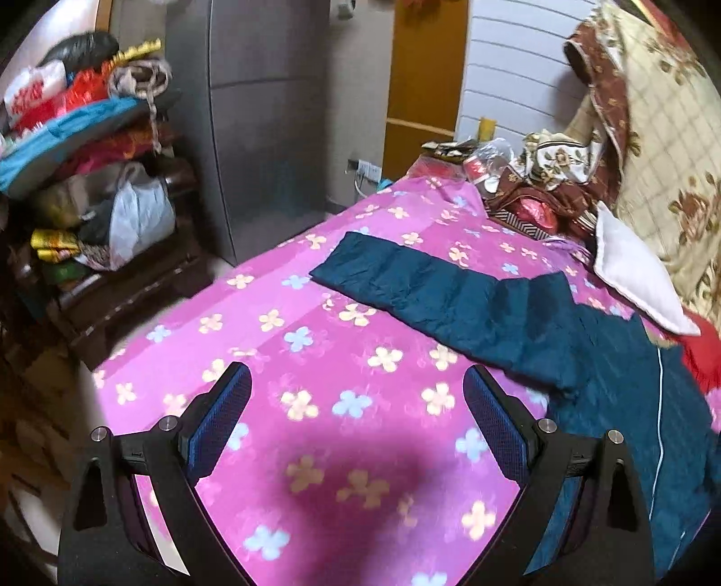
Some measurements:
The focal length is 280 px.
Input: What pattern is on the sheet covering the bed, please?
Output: Small cream and light blue flowers
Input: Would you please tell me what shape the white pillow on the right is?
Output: It is roughly rectangular, with pointed corners.
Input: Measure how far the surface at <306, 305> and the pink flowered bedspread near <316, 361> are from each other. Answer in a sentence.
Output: The actual distance between the surface at <306, 305> and the pink flowered bedspread near <316, 361> is close to 10.0 cm.
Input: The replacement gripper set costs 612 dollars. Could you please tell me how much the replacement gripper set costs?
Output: 612 dollars
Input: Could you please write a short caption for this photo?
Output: A gripper reaches over a bed in a cluttered room, with a jacket lying on top.
